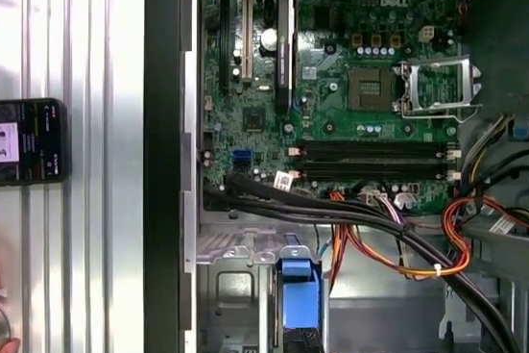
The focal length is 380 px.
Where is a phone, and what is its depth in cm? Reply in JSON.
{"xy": [20, 142], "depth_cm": 35.4}
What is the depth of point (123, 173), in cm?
37.1
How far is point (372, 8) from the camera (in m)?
0.36
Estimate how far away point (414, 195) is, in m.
0.36
